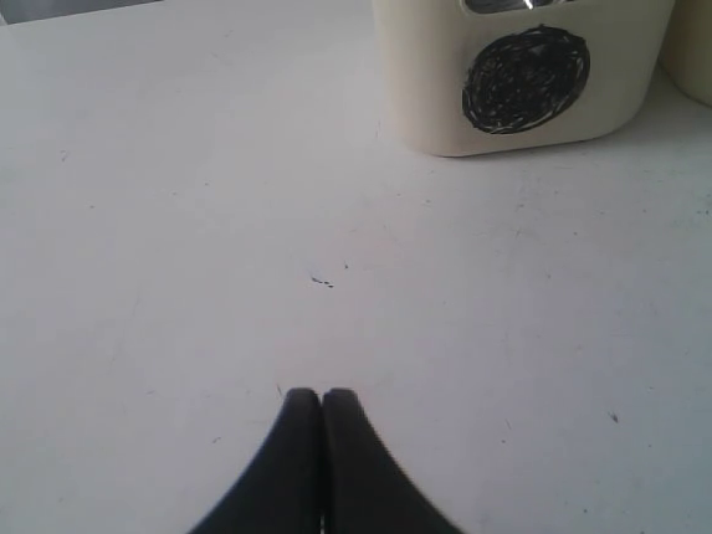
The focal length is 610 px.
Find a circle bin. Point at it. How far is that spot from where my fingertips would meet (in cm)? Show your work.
Where the fingertips would meet: at (320, 433), depth ≈ 12.0 cm
Circle bin: at (414, 87), depth ≈ 34.4 cm
Ahead = object depth − fingertip depth = 34.4 − 12.0 = 22.4 cm
Right of the fingertips ≈ 5.6 cm
Down from the fingertips ≈ -13.4 cm
Straight-line distance = √(ahead² + right² + down²) = √(22.4² + 5.6² + (-13.4)²) = 26.7 cm
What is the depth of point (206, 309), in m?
0.318
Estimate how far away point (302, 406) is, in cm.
10.7
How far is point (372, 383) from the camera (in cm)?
27.0
